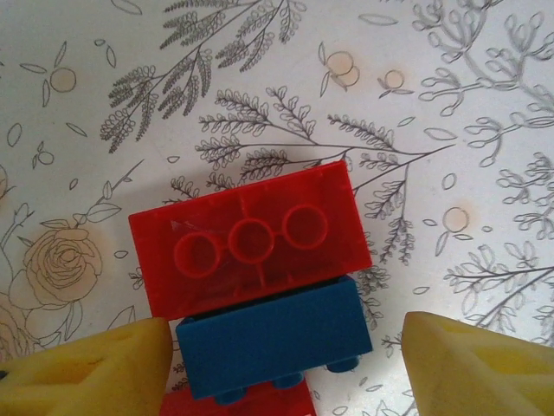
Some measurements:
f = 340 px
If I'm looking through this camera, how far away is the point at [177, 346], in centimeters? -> It's roughly 11.4 centimeters from the lens.
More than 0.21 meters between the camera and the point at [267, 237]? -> No
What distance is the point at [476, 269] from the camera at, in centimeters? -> Its depth is about 11.9 centimeters.
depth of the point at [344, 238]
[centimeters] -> That's 9.5 centimeters.
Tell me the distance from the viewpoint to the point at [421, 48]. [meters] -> Close to 0.122 meters.
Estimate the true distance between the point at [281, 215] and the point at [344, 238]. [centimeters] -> Roughly 1.9 centimeters.
